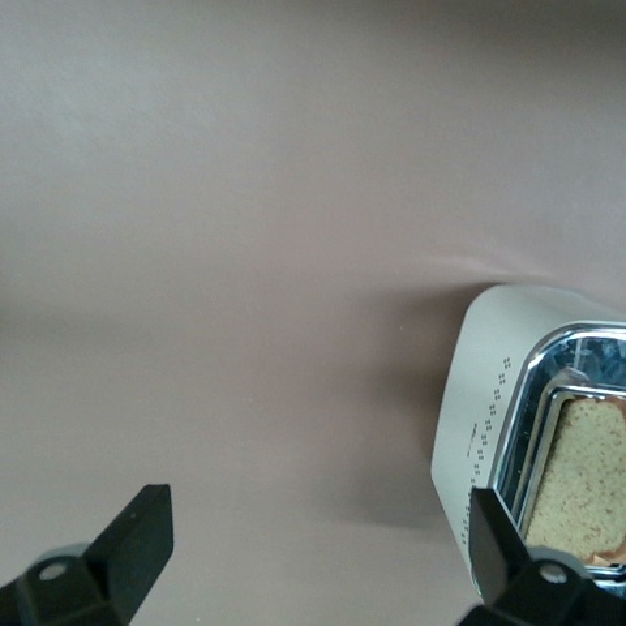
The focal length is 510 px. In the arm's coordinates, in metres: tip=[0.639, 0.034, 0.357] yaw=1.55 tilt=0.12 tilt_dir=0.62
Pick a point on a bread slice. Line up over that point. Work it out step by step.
Bread slice: at (597, 507)
Going straight down, the gripper lands at: (319, 300)
Offset right in the image ≈ 0.172 m
Offset up in the image ≈ -0.096 m
Image right, in the arm's axes = (cos(yaw), sin(yaw)) = (cos(1.55), sin(1.55)) = (0.021, 1.000)
Image up, in the arm's axes = (-sin(yaw), cos(yaw)) = (-1.000, 0.021)
Move = offset right × image right + offset up × image up = 0.172 × (0.021, 1.000) + (-0.096) × (-1.000, 0.021) = (0.100, 0.170) m
New position = tip + move = (0.639, 0.034) + (0.100, 0.170) = (0.739, 0.204) m
Distance to move = √(0.100² + 0.170²) = 0.197 m
Lined up before the move (within 0.02 m)? 0.197 ≥ 0.02, so no
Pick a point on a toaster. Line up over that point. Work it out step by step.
Toaster: at (540, 348)
Going straight down, the gripper lands at: (319, 300)
Offset right in the image ≈ 0.155 m
Offset up in the image ≈ -0.008 m
Image right, in the arm's axes = (cos(yaw), sin(yaw)) = (cos(1.55), sin(1.55)) = (0.021, 1.000)
Image up, in the arm's axes = (-sin(yaw), cos(yaw)) = (-1.000, 0.021)
Move = offset right × image right + offset up × image up = 0.155 × (0.021, 1.000) + (-0.008) × (-1.000, 0.021) = (0.011, 0.155) m
New position = tip + move = (0.639, 0.034) + (0.011, 0.155) = (0.650, 0.189) m
Distance to move = √(0.011² + 0.155²) = 0.155 m
Lined up before the move (within 0.02 m)? 0.155 ≥ 0.02, so no
